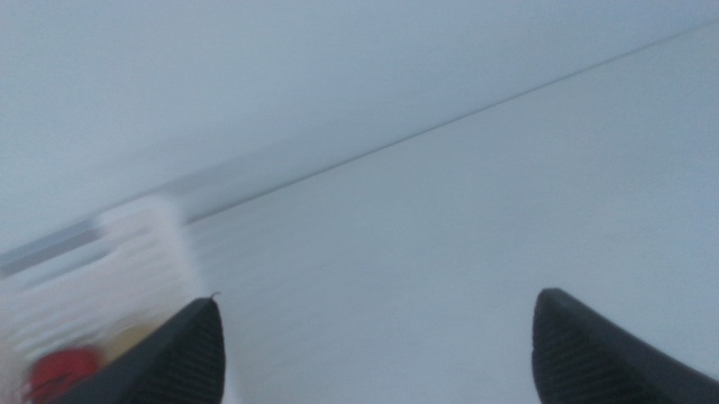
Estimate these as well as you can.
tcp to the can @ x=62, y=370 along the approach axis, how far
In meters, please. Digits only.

0.250

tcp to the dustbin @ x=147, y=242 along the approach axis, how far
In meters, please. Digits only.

0.334

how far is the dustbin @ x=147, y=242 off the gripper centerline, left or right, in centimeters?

left: 20.2

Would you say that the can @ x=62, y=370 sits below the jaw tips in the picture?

yes

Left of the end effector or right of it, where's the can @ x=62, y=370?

left

